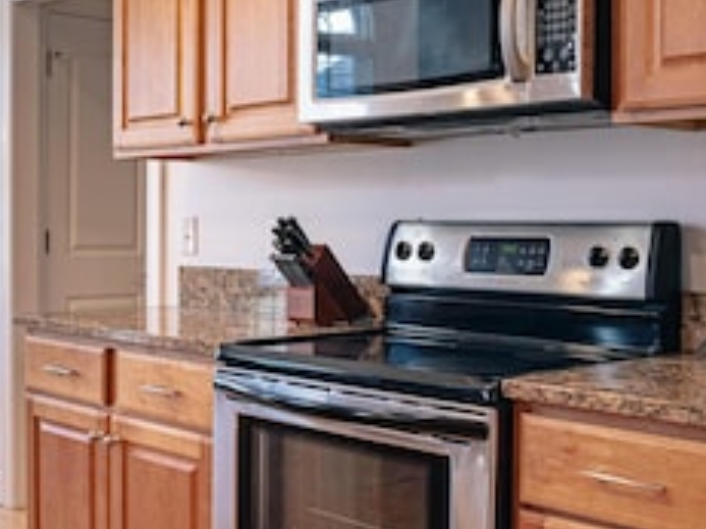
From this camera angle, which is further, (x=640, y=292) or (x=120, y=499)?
(x=120, y=499)

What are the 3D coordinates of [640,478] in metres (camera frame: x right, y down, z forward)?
(0.45, 0.34, 1.89)

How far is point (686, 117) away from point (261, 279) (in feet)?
5.12

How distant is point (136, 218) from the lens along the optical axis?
197 inches

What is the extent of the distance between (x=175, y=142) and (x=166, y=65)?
0.72 ft

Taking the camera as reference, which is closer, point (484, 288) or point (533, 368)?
point (533, 368)

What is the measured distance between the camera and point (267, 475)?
245cm

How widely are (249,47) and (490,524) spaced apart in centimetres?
143

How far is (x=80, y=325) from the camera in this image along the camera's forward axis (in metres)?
3.00

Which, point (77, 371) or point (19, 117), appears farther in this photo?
point (19, 117)

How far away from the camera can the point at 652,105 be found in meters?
2.19

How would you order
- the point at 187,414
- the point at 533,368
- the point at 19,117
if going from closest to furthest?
the point at 533,368, the point at 187,414, the point at 19,117

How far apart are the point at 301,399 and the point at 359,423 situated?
16 centimetres

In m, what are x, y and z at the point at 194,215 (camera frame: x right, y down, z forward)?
(-0.51, -0.16, 3.66)

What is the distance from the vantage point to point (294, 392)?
7.69 ft

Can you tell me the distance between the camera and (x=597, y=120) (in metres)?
2.41

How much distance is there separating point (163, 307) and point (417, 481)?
170 centimetres

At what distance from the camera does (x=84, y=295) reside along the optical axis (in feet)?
15.8

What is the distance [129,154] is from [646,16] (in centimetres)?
166

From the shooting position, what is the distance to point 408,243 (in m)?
2.90

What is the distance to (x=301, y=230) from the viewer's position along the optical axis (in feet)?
10.3

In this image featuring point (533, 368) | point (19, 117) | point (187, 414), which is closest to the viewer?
point (533, 368)

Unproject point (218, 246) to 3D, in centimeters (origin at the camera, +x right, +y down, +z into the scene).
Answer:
(-42, -6, 358)
